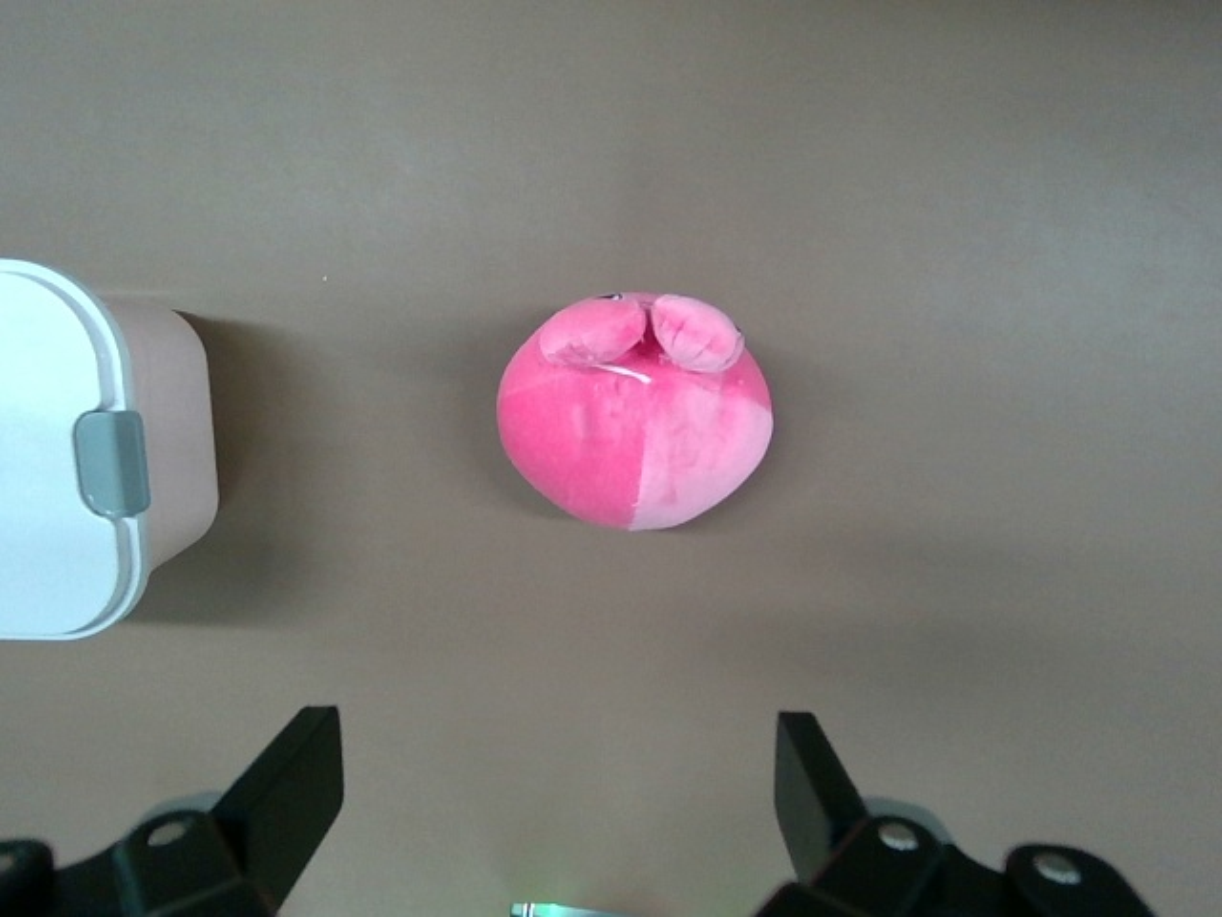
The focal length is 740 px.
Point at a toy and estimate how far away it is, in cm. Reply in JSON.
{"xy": [636, 430], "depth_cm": 44.6}
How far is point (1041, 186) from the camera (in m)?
0.540
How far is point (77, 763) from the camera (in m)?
0.659
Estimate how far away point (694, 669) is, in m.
0.621
